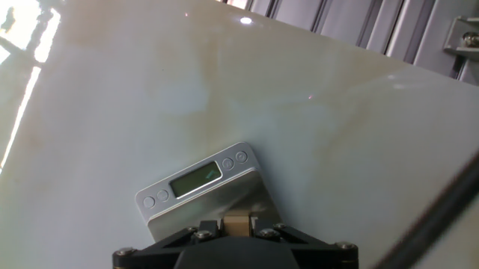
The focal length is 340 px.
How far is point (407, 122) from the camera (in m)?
0.279
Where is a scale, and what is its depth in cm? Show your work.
Location: (217, 190)
Edge pixels: (148, 225), (262, 180)
Size in the image = sqrt((262 - 148)**2 + (225 - 180)**2) = 123 px
Physical size ~ 9.9 cm
Distance = focal length * physical size / size in the image = 340 * 9.9 / 123 = 27.4 cm
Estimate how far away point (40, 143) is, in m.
0.292
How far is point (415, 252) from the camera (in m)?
0.278
